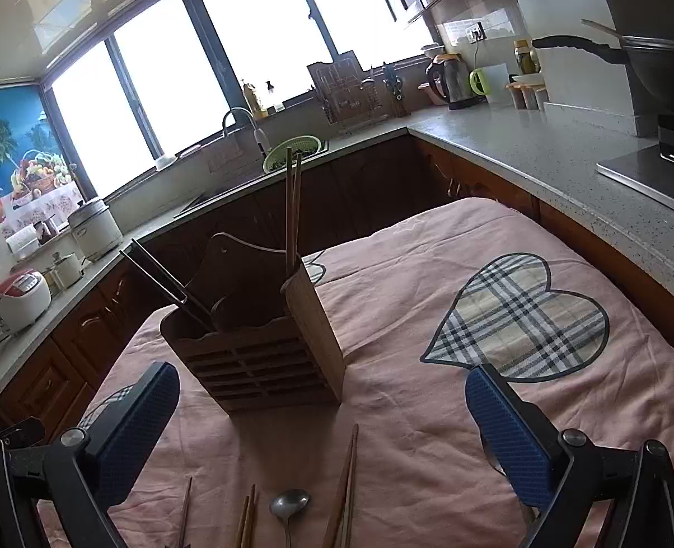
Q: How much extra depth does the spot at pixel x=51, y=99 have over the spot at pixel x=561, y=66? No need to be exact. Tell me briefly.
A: About 1.1 m.
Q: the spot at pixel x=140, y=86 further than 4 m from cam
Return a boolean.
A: False
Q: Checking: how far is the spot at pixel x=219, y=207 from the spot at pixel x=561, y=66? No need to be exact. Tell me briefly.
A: Close to 1.5 m.
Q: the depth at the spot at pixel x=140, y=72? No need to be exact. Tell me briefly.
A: Around 2.1 m.
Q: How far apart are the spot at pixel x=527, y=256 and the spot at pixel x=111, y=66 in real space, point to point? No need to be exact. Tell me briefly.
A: It's about 3.0 m.
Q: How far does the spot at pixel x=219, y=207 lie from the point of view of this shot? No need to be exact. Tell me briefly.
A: Approximately 1.5 m.
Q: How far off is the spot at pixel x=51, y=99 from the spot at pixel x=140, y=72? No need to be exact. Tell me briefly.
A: roughly 0.8 m
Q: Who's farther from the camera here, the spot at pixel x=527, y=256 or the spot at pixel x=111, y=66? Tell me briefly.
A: The spot at pixel x=111, y=66 is farther.
